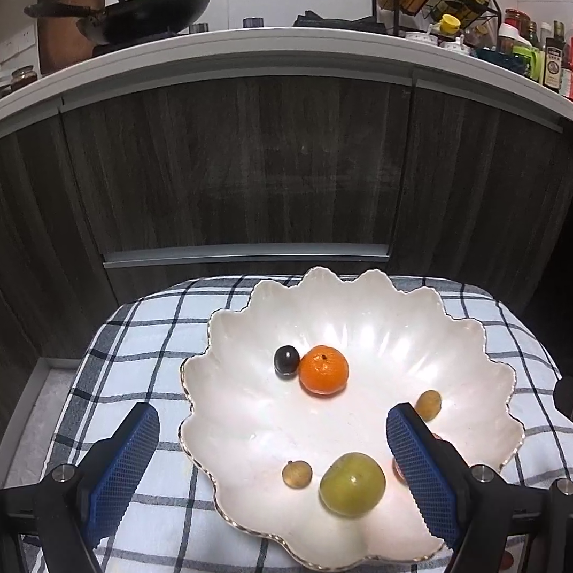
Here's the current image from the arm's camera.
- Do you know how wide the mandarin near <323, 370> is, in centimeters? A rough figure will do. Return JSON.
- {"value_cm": 5}
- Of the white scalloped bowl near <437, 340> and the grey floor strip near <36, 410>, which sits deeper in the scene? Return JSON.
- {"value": "grey floor strip"}
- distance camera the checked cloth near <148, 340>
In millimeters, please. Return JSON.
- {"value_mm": 363}
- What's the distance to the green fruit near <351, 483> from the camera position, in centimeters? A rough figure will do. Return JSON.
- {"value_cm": 20}
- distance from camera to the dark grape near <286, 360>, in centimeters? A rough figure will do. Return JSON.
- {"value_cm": 31}
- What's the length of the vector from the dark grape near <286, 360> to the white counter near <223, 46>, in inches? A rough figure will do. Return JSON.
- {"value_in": 17}
